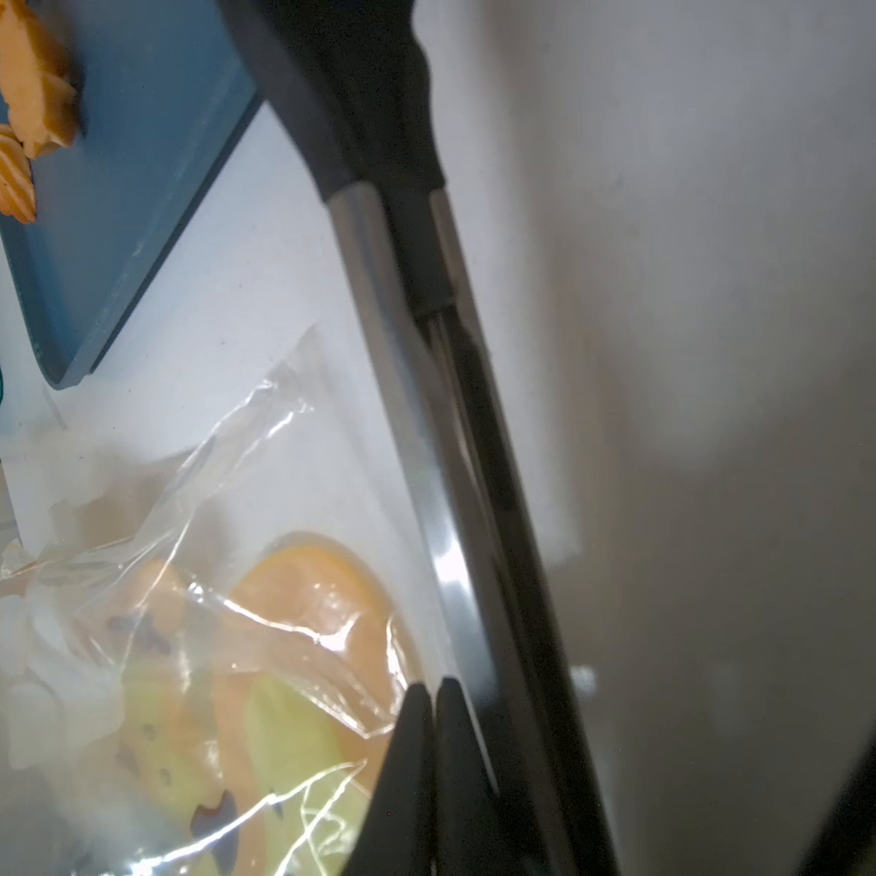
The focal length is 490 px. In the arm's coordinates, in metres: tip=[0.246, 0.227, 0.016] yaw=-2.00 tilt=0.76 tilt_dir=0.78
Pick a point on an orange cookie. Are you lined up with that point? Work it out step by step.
Orange cookie: pixel (4, 162)
Spot straight below the gripper: (468, 675)
Error right in the image ≈ -0.255 m
Error up in the image ≈ 0.134 m
Image right, in the arm's axes = (cos(yaw), sin(yaw)) = (cos(-2.00), sin(-2.00)) = (-0.416, -0.909)
Image up, in the arm's axes = (-sin(yaw), cos(yaw)) = (0.909, -0.416)
Move = error right × image right + error up × image up = -0.255 × (-0.416, -0.909) + 0.134 × (0.909, -0.416) = (0.228, 0.176) m
Goal = tip + move = (0.246, 0.227) + (0.228, 0.176) = (0.474, 0.403) m
Length of the move = √(0.228² + 0.176²) = 0.288 m
Lined up (within 0.02 m)? 0.288 ≥ 0.02, so no
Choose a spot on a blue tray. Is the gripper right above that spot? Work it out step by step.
Blue tray: pixel (169, 101)
Spot straight below the gripper: (468, 675)
Error right in the image ≈ -0.100 m
Error up in the image ≈ 0.125 m
Image right, in the arm's axes = (cos(yaw), sin(yaw)) = (cos(-2.00), sin(-2.00)) = (-0.416, -0.909)
Image up, in the arm's axes = (-sin(yaw), cos(yaw)) = (0.909, -0.416)
Move = error right × image right + error up × image up = -0.100 × (-0.416, -0.909) + 0.125 × (0.909, -0.416) = (0.155, 0.039) m
Goal = tip + move = (0.246, 0.227) + (0.155, 0.039) = (0.401, 0.266) m
Length of the move = √(0.155² + 0.039²) = 0.160 m
Lined up (within 0.02 m)? 0.160 ≥ 0.02, so no
